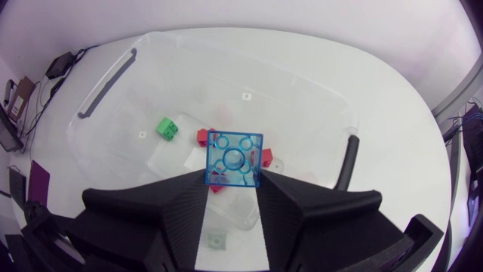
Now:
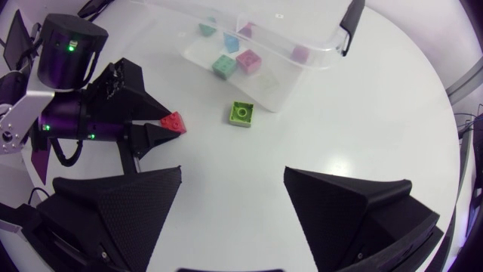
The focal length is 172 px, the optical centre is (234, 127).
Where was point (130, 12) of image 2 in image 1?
[91, 88]
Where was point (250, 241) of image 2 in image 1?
out of view
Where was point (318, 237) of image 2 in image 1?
on the gripper
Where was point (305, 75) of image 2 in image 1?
hidden
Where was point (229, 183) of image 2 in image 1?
out of view
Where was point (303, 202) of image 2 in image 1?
on the gripper
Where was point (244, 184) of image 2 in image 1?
out of view
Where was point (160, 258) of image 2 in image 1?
out of view
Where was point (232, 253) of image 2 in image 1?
out of view
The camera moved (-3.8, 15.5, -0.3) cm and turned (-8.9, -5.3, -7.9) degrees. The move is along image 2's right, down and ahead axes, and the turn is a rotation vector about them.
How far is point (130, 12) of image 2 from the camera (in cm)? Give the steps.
Match in image 1: (91, 88)
Lens distortion: too large to triangulate
Depth by eye: about 42.6 cm
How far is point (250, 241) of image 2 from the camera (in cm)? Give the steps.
Match in image 1: out of view, so can't triangulate
Depth by eye: about 21.3 cm
